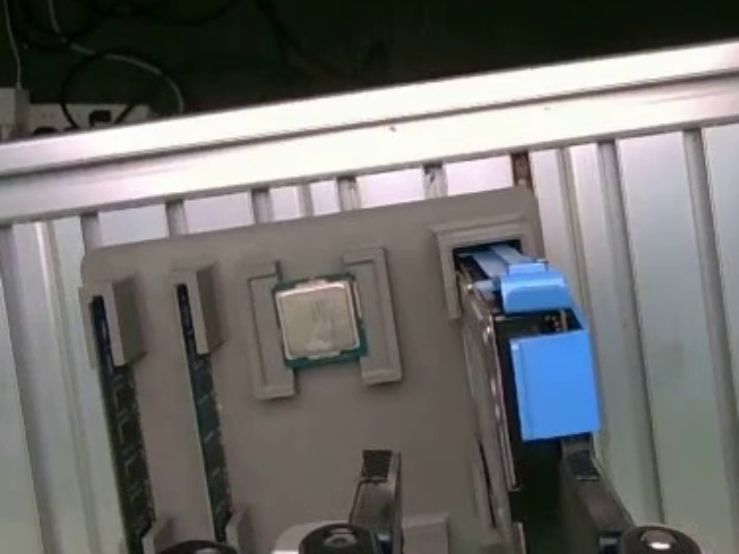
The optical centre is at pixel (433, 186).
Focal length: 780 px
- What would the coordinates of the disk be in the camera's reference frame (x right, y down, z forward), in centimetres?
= (2.7, 4.5, 19.7)
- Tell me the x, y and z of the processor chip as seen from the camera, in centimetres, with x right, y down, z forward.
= (-4.9, 5.7, 33.6)
